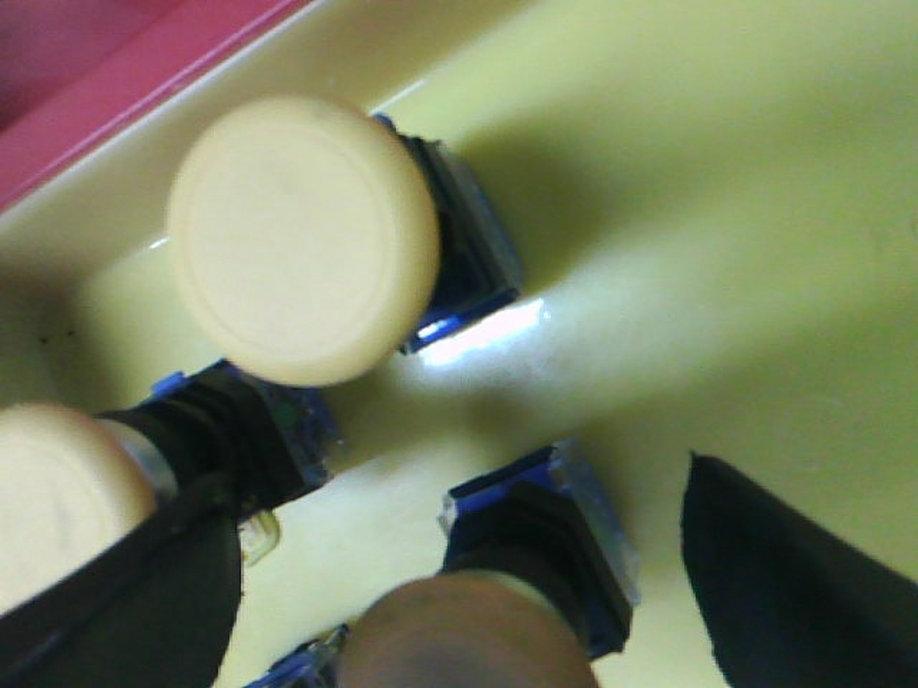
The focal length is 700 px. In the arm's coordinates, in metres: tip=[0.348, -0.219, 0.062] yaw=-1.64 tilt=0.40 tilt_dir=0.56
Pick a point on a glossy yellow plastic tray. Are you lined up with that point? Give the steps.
Glossy yellow plastic tray: pixel (696, 168)
Where the gripper would land: (472, 521)
Offset right in the image ≈ 0.040 m
Offset up in the image ≈ 0.064 m
Image right, in the arm's axes = (cos(yaw), sin(yaw)) = (cos(-1.64), sin(-1.64)) = (-0.069, -0.998)
Image up, in the arm's axes = (-sin(yaw), cos(yaw)) = (0.998, -0.069)
Move = offset right × image right + offset up × image up = 0.040 × (-0.069, -0.998) + 0.064 × (0.998, -0.069) = (0.061, -0.044) m
New position = tip + move = (0.348, -0.219) + (0.061, -0.044) = (0.409, -0.263) m
Distance to move = √(0.061² + (-0.044)²) = 0.075 m
Lined up (within 0.02 m)? 0.075 ≥ 0.02, so no
